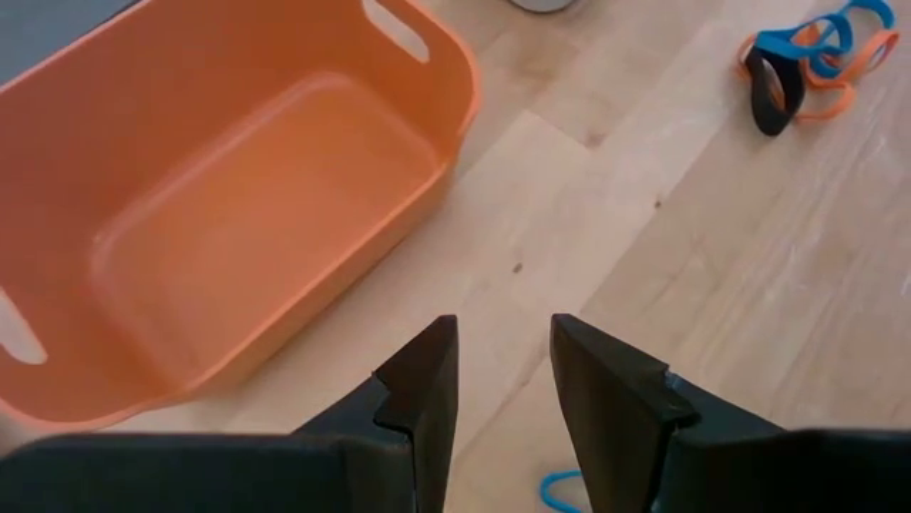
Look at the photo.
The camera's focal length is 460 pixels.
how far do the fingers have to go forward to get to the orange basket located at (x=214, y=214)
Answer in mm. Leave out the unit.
143
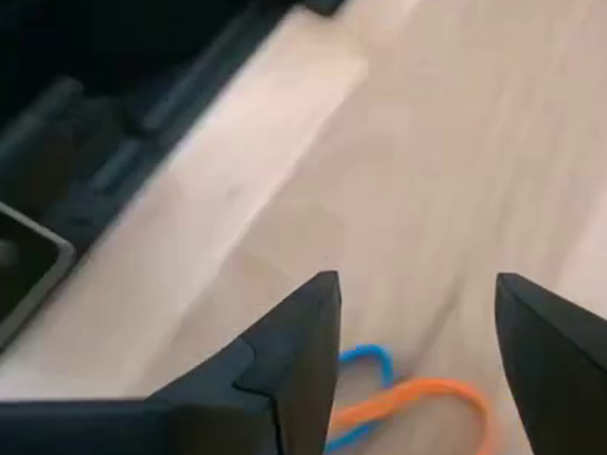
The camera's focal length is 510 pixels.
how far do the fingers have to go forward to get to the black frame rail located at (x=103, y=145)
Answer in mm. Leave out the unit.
75
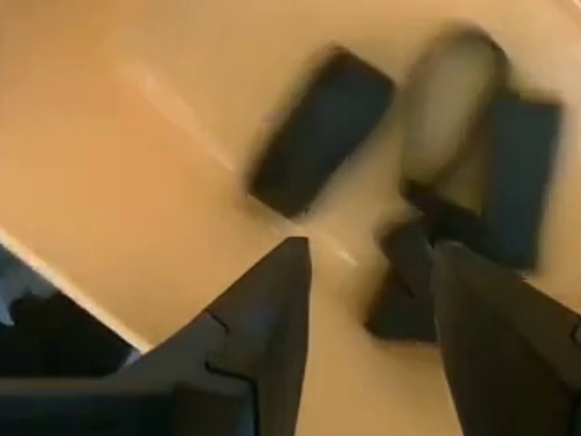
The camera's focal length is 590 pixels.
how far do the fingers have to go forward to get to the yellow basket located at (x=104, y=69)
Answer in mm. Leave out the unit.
79
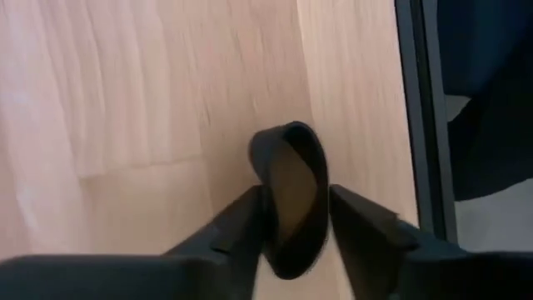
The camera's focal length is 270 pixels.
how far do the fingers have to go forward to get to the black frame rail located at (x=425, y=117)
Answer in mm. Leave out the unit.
23
